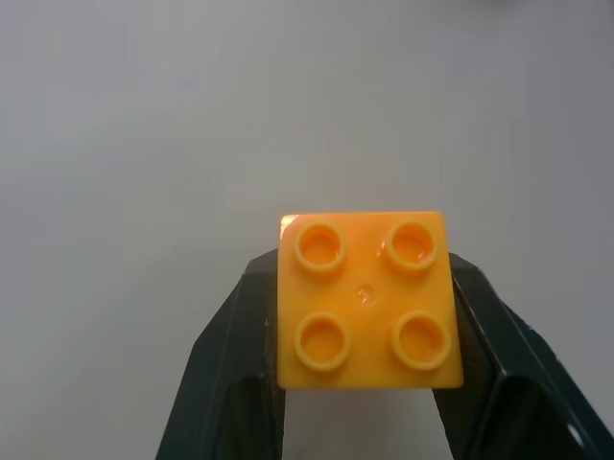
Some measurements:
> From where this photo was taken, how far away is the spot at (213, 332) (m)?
I'd estimate 0.067 meters.
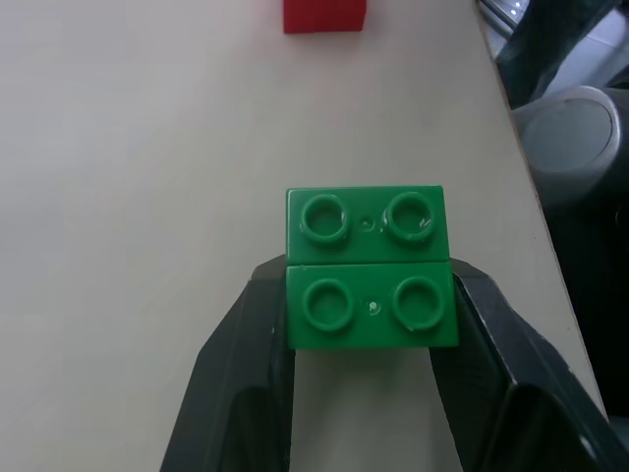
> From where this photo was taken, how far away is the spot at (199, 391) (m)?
I'd estimate 0.061 meters.
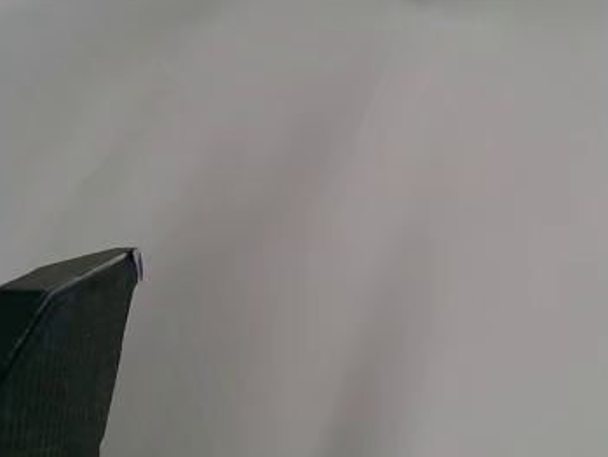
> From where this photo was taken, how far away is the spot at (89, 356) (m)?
I'd estimate 0.082 meters.
